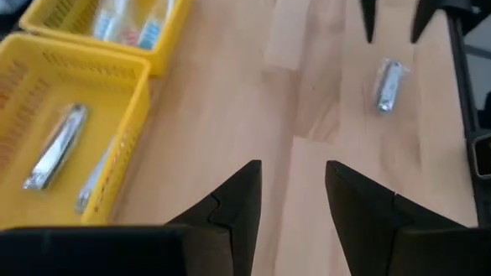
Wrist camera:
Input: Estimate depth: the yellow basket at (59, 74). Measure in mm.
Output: around 243 mm
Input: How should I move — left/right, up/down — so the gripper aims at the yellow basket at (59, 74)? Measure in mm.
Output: left by 202 mm and up by 18 mm
